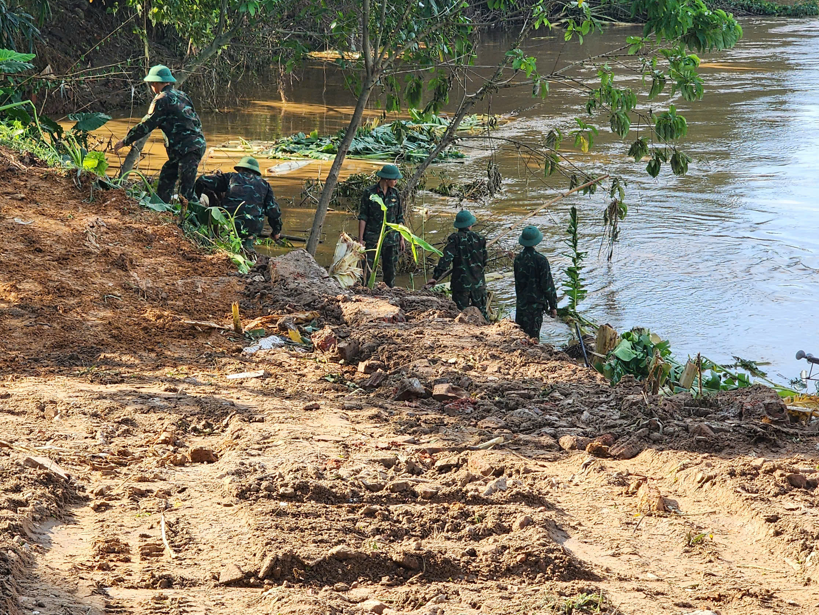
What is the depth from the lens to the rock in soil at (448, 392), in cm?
1056.2
